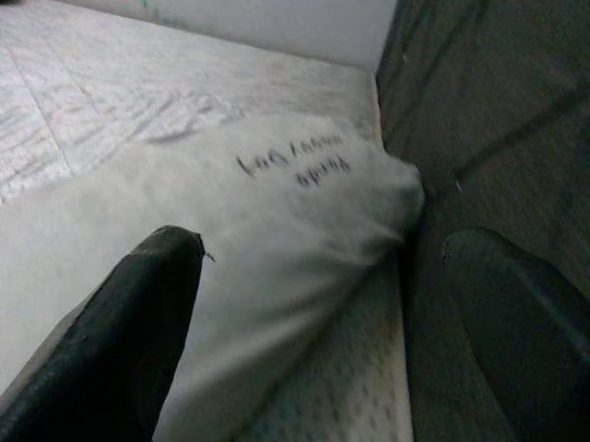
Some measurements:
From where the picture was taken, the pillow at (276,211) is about 348mm away.
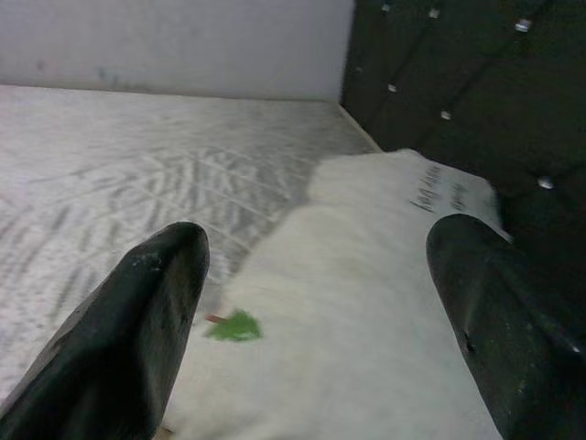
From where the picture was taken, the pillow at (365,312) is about 312mm away.
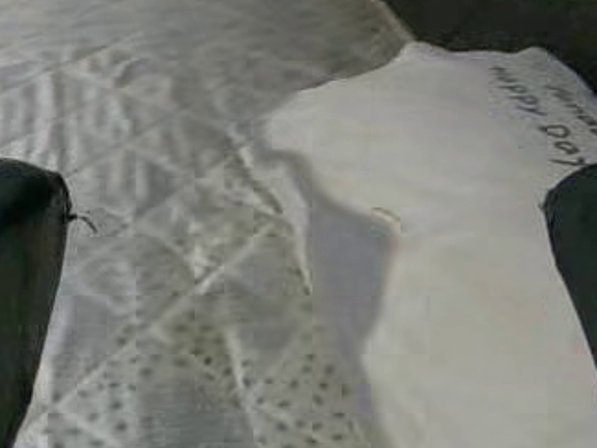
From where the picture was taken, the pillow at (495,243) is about 484mm away.
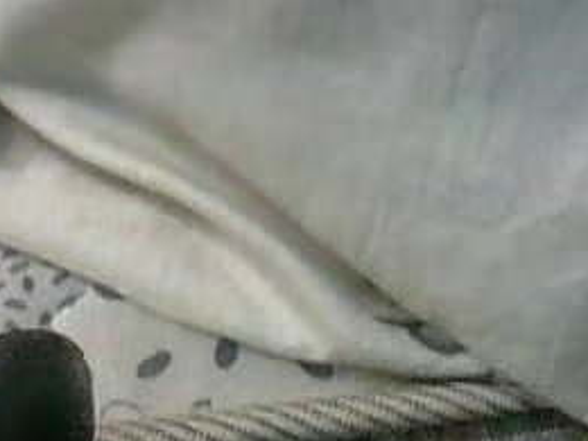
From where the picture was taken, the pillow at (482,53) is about 162mm away.
